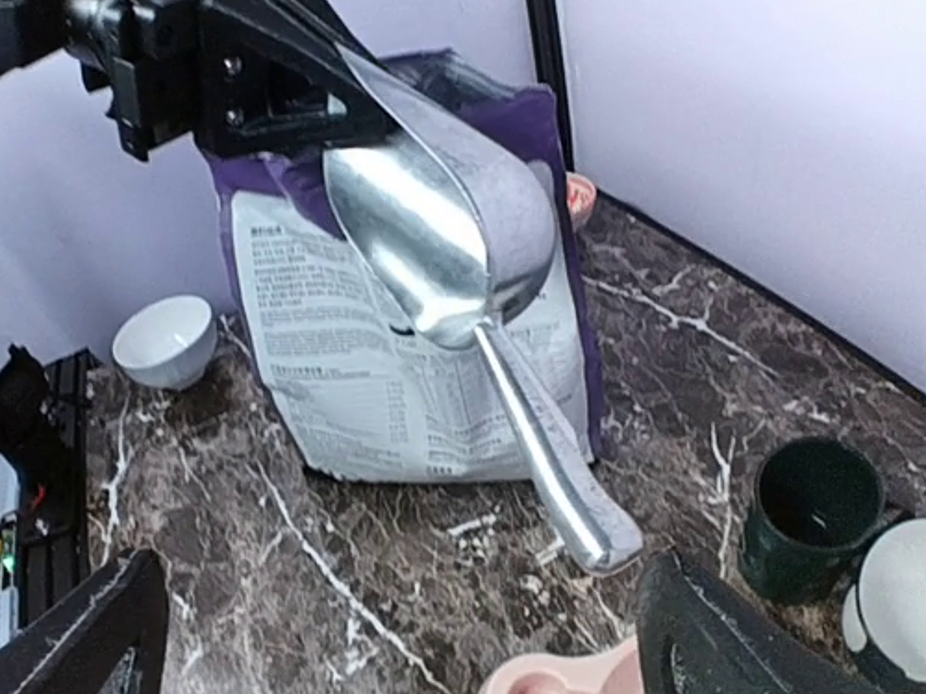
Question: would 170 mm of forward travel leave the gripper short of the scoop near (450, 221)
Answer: no

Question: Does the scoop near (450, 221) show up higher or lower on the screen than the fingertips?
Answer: The scoop near (450, 221) is higher in the shot.

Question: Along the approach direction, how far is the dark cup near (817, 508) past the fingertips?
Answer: 186 mm or so.

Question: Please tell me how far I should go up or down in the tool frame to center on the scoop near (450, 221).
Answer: The gripper's vertical error to the scoop near (450, 221), expressed in its own frame, is 26 mm up.

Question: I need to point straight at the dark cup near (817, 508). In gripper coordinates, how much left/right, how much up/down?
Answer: The gripper should go 289 mm to the right and 215 mm down.

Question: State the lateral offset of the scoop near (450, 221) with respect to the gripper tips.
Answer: My estimate is 13 mm to the right.

